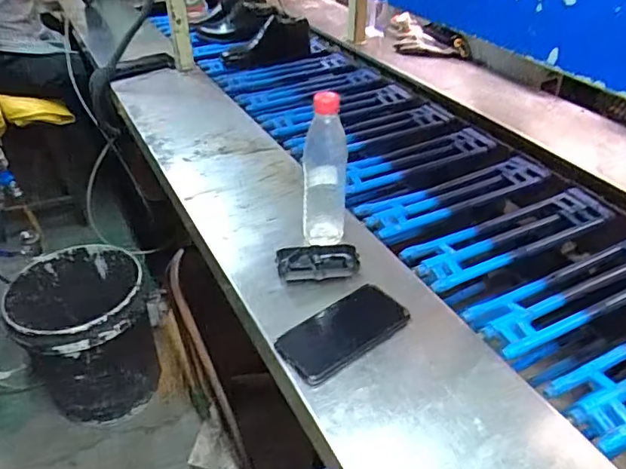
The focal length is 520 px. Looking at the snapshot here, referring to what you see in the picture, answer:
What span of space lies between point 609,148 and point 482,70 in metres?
0.50

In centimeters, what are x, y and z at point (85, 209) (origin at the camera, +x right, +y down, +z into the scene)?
(-94.1, -10.5, 215.8)

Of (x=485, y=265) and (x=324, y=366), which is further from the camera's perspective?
(x=485, y=265)

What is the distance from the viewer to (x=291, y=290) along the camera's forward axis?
2.305 ft

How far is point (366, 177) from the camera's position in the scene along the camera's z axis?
3.385ft

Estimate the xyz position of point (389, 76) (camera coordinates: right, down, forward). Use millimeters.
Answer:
(217, -447, 1476)

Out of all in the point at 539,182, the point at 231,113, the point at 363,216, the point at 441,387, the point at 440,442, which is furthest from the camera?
the point at 231,113

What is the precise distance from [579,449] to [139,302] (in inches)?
37.94

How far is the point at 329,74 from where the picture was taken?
1.51 m

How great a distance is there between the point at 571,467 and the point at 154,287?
4.336ft

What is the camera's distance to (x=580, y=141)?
1.12 meters

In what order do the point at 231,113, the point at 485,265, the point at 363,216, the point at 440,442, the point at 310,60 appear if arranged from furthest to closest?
1. the point at 310,60
2. the point at 231,113
3. the point at 363,216
4. the point at 485,265
5. the point at 440,442

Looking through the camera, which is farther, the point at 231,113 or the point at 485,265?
the point at 231,113

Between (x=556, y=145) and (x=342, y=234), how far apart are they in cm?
61.8

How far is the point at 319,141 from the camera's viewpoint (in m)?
0.70

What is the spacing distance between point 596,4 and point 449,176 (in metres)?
0.67

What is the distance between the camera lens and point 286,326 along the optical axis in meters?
0.65

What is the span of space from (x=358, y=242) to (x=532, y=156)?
539 millimetres

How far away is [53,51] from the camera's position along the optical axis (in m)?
1.79

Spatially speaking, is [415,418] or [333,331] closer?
[415,418]

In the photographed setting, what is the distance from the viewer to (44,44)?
1771 millimetres

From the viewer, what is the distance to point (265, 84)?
4.802ft

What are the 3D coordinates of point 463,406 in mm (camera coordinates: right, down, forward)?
(163, 187, 565)
